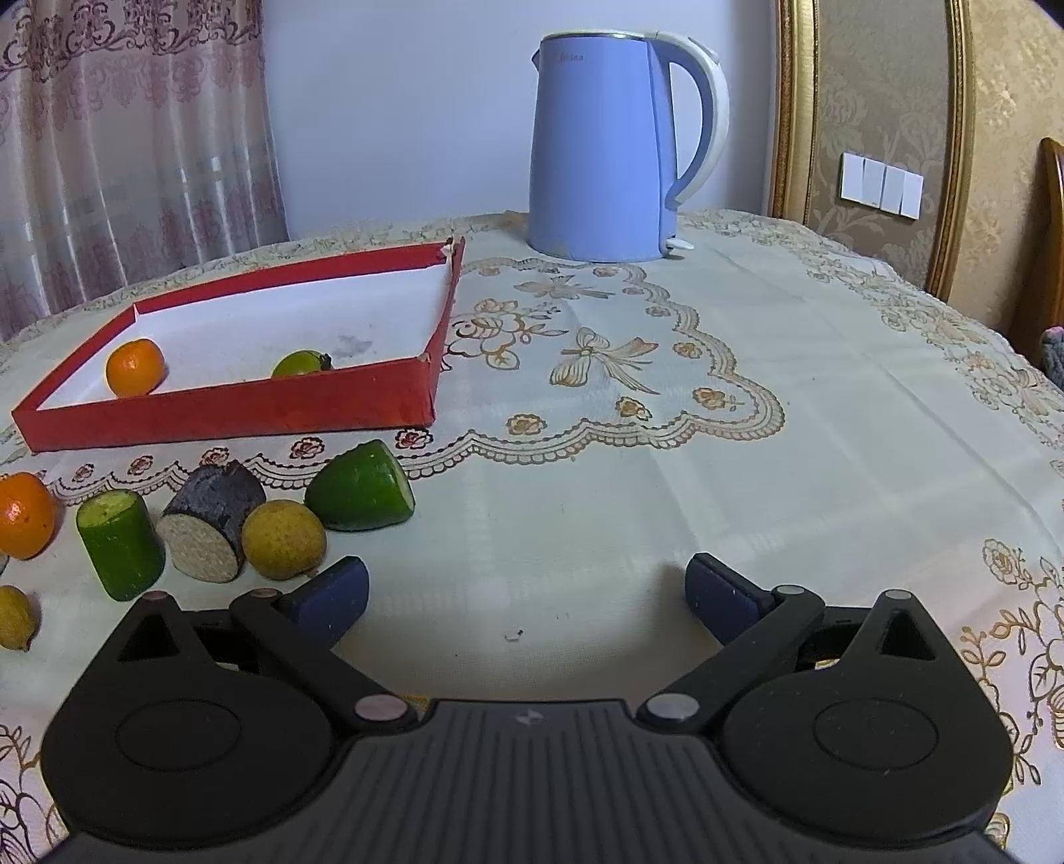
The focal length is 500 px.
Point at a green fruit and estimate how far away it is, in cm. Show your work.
Position in the image: (364, 490)
Endpoints: (339, 455), (374, 528)
Apparent span = √((374 − 339)² + (528 − 455)²) = 81 px
Physical span ≈ 2.8 cm
Distance from the camera = focal length × physical span / apparent span = 500 × 2.8 / 81 = 17.3 cm
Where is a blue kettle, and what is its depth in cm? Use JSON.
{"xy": [607, 190], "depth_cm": 39.8}
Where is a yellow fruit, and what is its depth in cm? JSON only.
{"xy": [282, 538], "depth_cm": 14.4}
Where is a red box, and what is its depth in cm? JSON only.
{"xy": [390, 322], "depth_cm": 31.2}
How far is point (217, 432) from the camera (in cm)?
21.5
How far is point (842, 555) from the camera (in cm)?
15.4
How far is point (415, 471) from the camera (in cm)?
20.1
